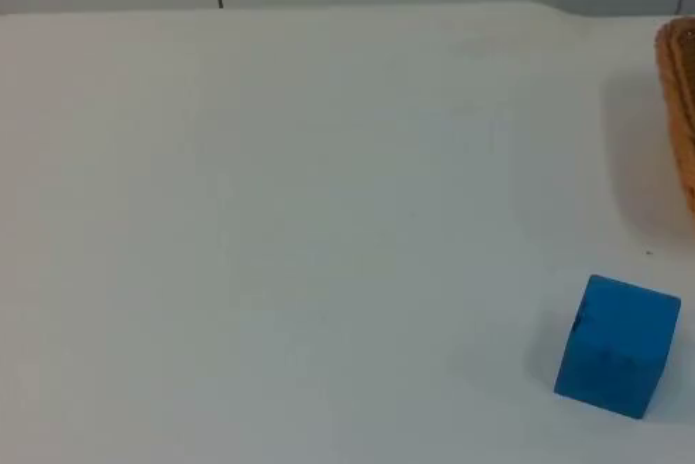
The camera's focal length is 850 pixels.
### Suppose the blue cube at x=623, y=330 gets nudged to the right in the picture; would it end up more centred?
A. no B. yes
A.

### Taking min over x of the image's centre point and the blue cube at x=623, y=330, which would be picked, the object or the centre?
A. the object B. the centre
B.

